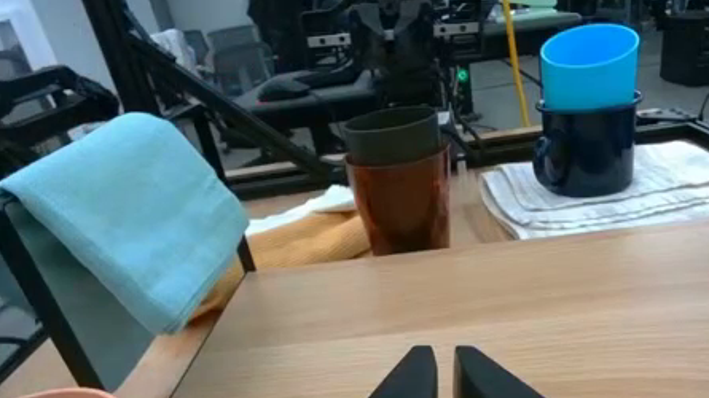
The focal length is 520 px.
the amber cup horizontal side vs hand - Left
the amber cup offset from the fingertips along pointing direction - 30.6 cm
